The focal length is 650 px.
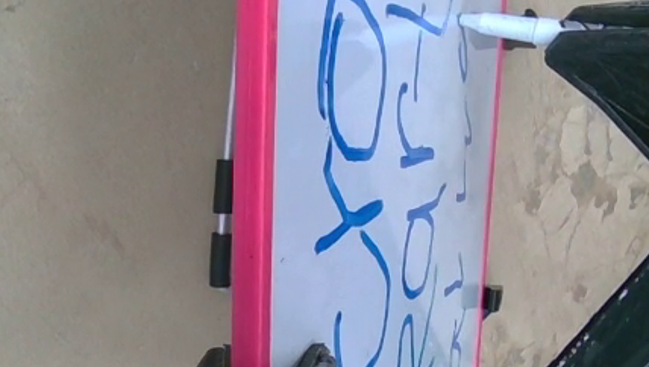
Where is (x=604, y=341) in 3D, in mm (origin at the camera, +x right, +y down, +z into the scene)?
(196, 111, 453)

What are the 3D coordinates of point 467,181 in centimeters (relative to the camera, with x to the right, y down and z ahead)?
(6.5, 0.0, 30.2)

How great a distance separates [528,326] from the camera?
42.4 cm

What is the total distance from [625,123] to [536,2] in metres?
0.180

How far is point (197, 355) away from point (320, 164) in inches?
8.36

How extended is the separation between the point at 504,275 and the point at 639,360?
14.8 cm

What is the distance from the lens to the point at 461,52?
0.879 ft

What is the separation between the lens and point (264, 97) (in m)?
0.113

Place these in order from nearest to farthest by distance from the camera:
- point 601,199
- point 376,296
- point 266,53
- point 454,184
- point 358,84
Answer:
point 266,53 < point 358,84 < point 376,296 < point 454,184 < point 601,199

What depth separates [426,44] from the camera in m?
0.219

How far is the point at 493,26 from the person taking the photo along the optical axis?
27.4 centimetres

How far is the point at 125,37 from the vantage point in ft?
0.968

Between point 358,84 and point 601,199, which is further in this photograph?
point 601,199

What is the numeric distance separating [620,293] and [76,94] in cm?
38.1

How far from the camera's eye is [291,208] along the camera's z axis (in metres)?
0.125

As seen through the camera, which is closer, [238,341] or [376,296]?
[238,341]

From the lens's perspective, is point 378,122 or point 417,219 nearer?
point 378,122

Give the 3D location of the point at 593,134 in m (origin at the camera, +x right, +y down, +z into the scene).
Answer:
(0.175, -0.031, 0.437)

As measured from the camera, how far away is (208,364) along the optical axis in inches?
4.89

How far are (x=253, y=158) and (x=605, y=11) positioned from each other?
18.2 centimetres

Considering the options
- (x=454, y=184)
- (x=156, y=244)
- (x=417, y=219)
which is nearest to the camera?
(x=417, y=219)

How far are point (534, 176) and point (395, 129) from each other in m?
0.252

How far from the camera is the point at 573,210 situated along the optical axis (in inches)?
17.08
